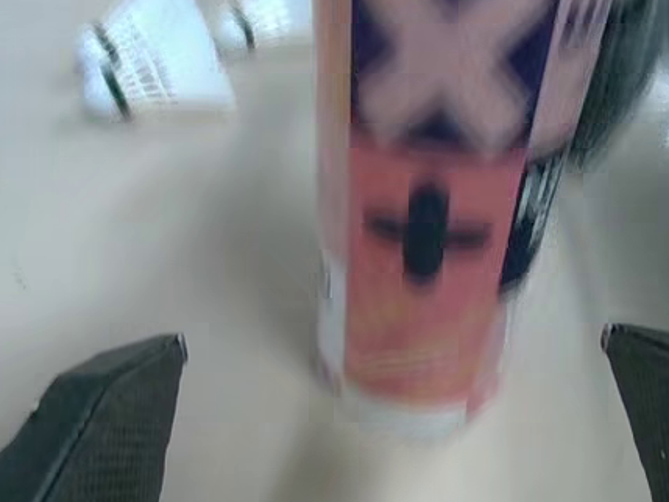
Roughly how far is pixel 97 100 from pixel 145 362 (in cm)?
28.9

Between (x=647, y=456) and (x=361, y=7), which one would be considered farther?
(x=361, y=7)

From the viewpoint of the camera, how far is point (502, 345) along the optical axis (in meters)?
0.18

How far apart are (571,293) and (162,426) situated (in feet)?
0.62

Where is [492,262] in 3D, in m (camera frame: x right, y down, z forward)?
(0.038, 0.003, 0.147)

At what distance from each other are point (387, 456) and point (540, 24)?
122 millimetres

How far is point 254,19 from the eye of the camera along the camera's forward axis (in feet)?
1.37

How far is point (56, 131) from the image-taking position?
0.34 metres

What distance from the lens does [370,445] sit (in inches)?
7.07

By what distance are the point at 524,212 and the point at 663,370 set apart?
0.216ft

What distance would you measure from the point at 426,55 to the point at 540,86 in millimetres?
24

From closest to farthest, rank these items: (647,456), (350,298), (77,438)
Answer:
(77,438)
(647,456)
(350,298)

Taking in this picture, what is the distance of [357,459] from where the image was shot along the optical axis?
0.576ft

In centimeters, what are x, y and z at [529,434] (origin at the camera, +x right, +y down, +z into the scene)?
(6.0, 5.6, 18.2)

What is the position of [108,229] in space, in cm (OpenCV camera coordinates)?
(-9.7, -0.9, 26.8)

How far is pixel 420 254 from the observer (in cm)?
14.5

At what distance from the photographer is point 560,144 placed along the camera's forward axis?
136 millimetres

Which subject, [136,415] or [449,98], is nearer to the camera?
[136,415]

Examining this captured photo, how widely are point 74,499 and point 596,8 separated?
0.398 feet

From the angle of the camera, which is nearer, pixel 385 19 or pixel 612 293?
pixel 385 19

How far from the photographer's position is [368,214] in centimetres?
14.5

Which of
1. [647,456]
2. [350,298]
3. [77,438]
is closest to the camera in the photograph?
[77,438]

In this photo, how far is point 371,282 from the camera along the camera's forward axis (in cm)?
15.6
